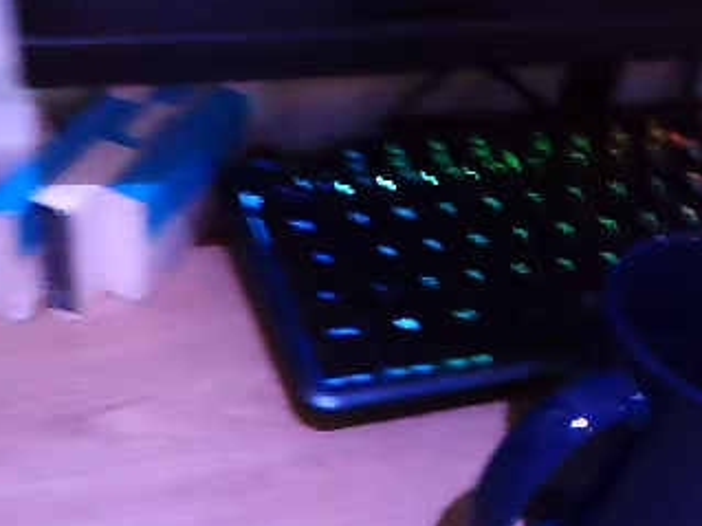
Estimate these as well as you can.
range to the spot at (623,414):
26.9 centimetres.
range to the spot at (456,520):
33.6 centimetres.
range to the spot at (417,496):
34.1 centimetres.
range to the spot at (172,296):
40.4 centimetres.
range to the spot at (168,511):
32.0 centimetres.
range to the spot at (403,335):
35.4 centimetres.
